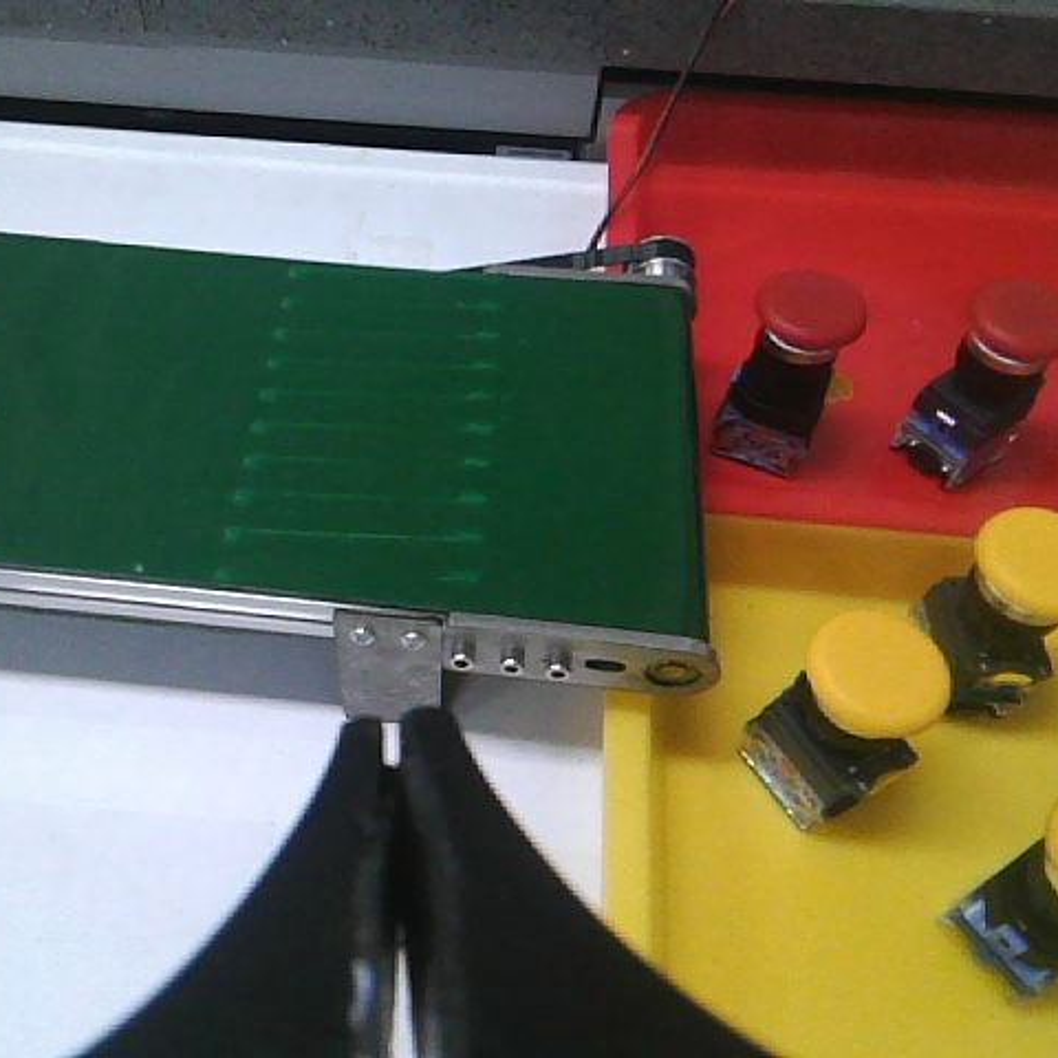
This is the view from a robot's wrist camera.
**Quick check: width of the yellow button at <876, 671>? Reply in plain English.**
Somewhere near 37 millimeters.

